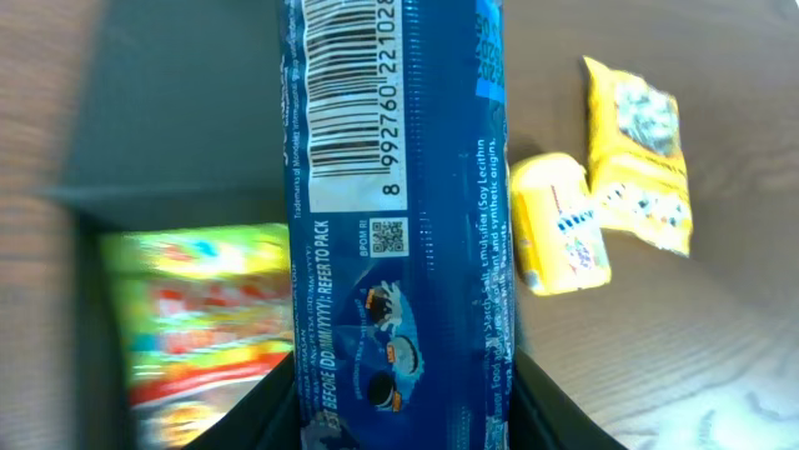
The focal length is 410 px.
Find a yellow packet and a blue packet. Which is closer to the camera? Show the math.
Yellow packet: at (637, 161), depth: about 34.7 cm
Blue packet: at (392, 66), depth: about 6.0 cm
Depths: 6.0 < 34.7
Answer: blue packet
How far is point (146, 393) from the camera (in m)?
0.192
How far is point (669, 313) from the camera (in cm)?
35.0
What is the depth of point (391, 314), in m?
0.062
